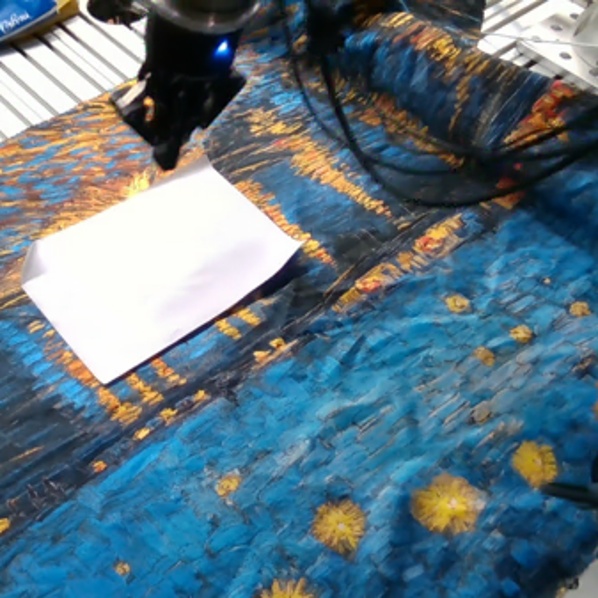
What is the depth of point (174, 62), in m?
0.620
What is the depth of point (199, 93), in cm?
67.3
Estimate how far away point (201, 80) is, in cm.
66.8
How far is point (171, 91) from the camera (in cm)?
65.9
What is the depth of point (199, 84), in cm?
66.9
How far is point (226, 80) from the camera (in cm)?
70.1
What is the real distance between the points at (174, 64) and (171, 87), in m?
0.038
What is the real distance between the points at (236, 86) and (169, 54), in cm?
10.2
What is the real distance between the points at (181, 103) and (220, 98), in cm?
4.9
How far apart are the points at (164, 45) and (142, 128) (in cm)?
8.2
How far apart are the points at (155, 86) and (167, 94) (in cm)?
1.9
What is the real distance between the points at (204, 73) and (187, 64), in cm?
1.7
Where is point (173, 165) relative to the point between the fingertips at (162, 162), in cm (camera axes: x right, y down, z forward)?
1.0, 0.5, -0.7
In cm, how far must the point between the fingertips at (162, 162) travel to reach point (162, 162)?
1.3
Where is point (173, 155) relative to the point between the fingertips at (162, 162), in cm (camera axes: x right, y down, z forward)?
1.0, -0.3, -1.9
